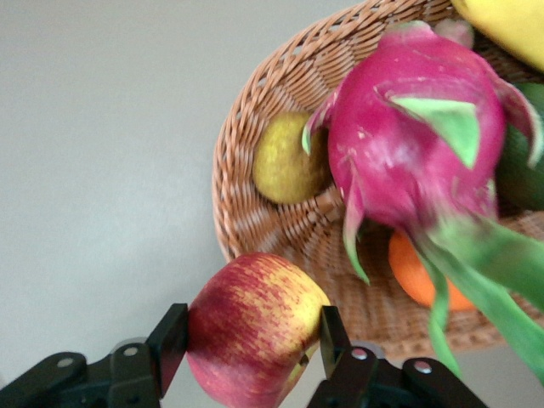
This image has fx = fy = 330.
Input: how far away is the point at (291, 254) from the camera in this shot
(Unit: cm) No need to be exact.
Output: 28
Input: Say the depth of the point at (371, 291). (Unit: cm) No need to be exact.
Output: 27
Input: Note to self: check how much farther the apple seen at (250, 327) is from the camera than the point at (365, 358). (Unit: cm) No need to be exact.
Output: 2
